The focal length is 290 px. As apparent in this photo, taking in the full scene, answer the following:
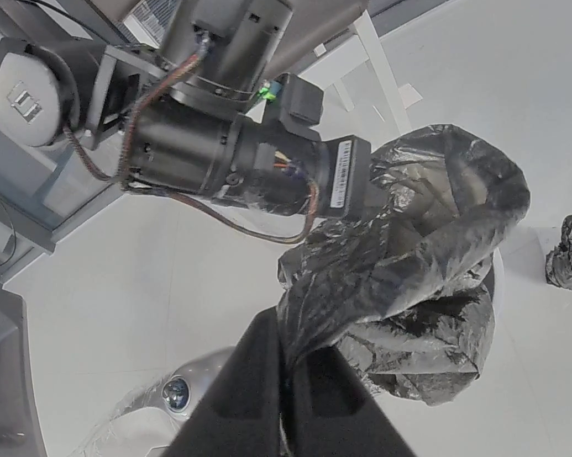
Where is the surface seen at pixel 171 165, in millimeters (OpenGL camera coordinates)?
(-62, 32, -145)

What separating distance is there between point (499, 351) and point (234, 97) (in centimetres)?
54.1

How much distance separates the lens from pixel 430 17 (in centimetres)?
81.3

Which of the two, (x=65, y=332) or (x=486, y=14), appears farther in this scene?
(x=65, y=332)

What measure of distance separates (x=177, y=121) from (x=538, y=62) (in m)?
0.90

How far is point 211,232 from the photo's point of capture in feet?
2.97

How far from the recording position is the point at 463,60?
2.169ft

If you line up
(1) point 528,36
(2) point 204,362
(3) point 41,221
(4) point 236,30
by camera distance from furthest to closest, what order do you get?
1. (3) point 41,221
2. (1) point 528,36
3. (2) point 204,362
4. (4) point 236,30

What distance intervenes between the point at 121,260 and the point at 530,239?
132.1cm

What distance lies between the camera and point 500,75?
0.58 m

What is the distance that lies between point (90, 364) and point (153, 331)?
374 millimetres

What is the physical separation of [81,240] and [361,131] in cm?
158.2

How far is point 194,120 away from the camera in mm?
142

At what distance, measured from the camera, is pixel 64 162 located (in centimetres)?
128.6

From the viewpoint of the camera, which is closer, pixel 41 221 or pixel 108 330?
pixel 108 330

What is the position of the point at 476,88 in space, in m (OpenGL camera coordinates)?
(0.515, 0.345, -0.610)

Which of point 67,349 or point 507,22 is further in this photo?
point 67,349

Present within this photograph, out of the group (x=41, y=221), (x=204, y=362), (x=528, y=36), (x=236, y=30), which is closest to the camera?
(x=236, y=30)

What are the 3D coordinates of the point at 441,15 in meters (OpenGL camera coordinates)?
(0.594, 0.755, -0.785)

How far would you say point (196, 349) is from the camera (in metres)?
0.74

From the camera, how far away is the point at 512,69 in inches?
22.17

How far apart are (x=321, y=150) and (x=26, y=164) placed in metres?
1.85

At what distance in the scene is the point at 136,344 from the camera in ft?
2.81
